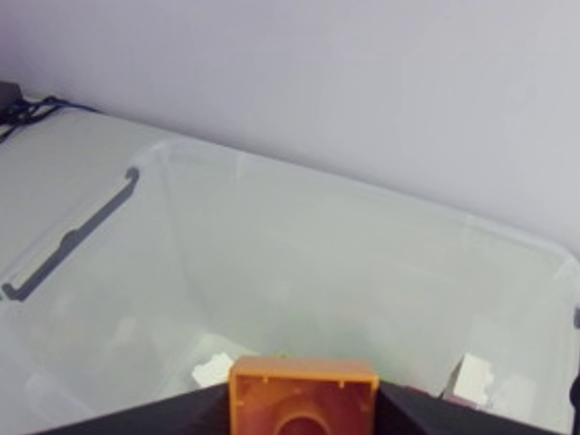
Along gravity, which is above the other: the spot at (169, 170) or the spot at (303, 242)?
The spot at (169, 170).
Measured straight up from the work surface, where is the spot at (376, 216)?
16.5 centimetres.
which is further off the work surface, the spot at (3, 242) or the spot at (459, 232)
The spot at (459, 232).
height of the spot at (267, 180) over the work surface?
17.0 centimetres.
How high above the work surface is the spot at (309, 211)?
15.6 centimetres.
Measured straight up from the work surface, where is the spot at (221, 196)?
15.0 centimetres.
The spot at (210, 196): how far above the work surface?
14.8 centimetres.
